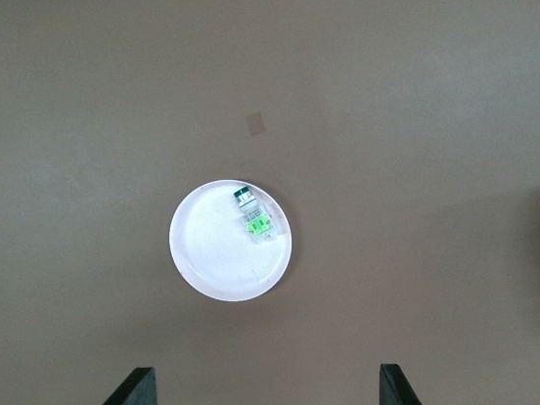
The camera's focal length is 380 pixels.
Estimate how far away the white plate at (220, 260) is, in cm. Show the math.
Real size ≈ 18.4 cm
Edges: (169, 240), (291, 240)
Apparent size = 291 − 169 = 122 px
Distance from the camera = focal length × real size / apparent size = 380 × 18.4 / 122 = 57.3 cm
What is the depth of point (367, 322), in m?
0.586
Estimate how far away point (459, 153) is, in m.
0.537
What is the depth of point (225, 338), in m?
0.607
